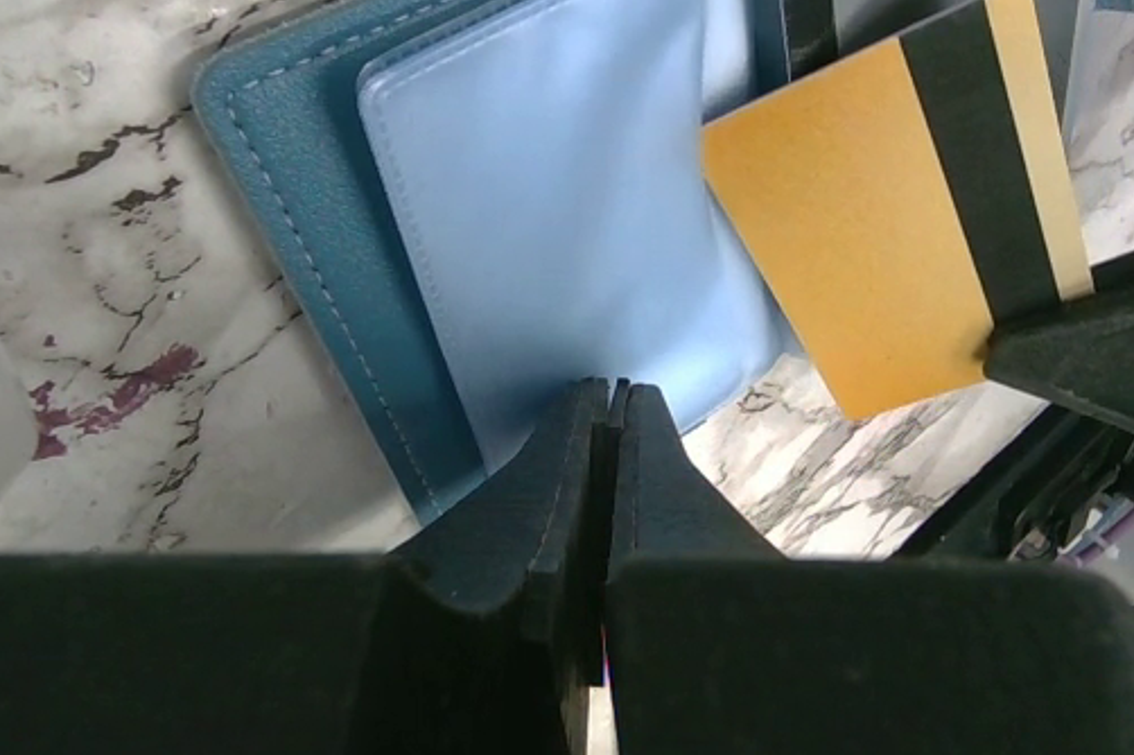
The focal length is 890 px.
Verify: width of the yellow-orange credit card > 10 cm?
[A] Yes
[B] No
B
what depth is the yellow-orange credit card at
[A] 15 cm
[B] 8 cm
A
